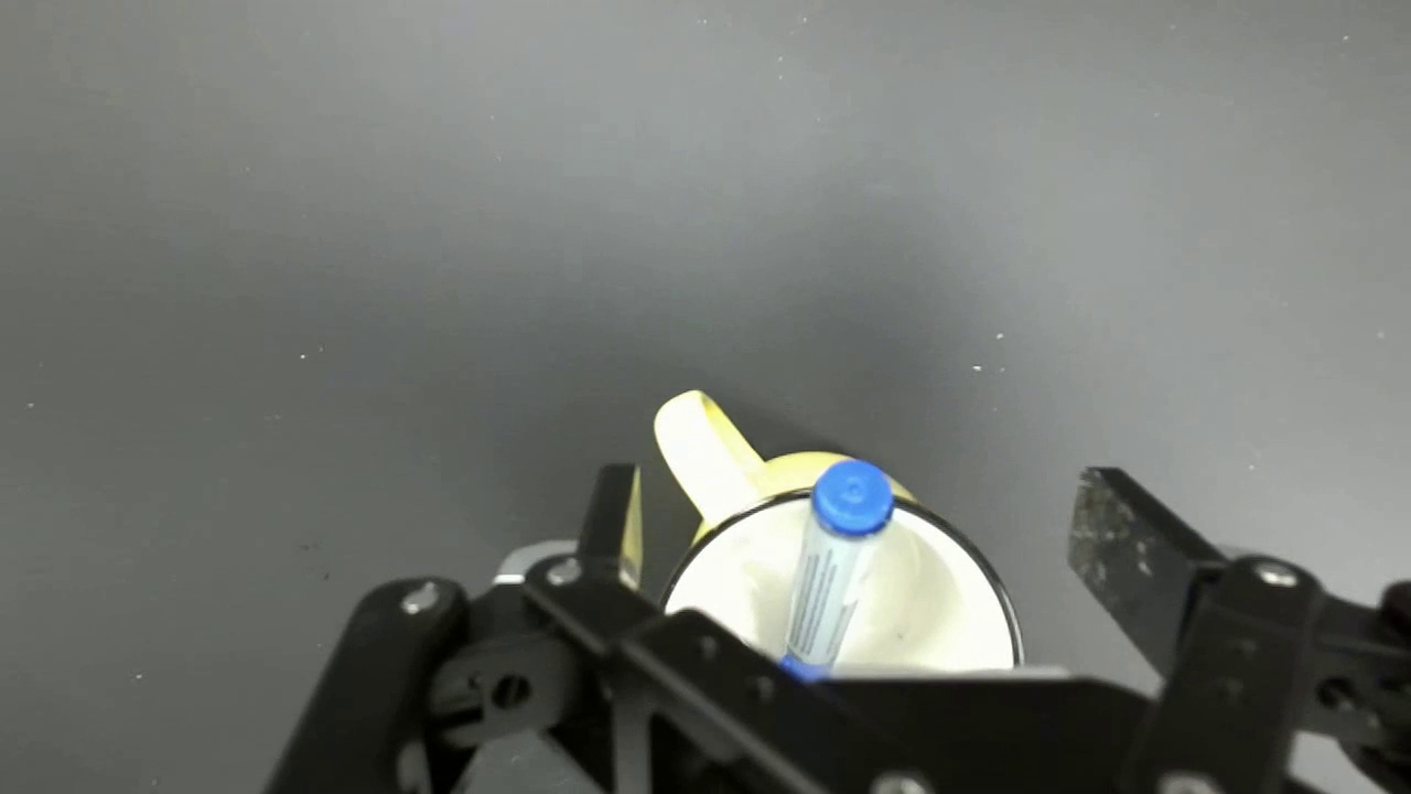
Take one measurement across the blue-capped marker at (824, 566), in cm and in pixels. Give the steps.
Real span ~ 1.5 cm
Endpoints: (801, 559), (863, 579)
Span in pixels = sqrt((863 - 801)**2 + (579 - 559)**2) = 65 px
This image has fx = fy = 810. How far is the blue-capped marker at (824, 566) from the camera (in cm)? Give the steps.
Depth = focal length * real span / span in pixels = 810 * 1.5 / 65 = 18.7 cm
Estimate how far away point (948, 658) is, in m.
0.203
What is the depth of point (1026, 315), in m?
0.276
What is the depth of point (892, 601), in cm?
20.2
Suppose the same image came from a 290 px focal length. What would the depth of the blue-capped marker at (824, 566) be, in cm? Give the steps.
Depth = focal length * real span / span in pixels = 290 * 1.5 / 65 = 6.7 cm
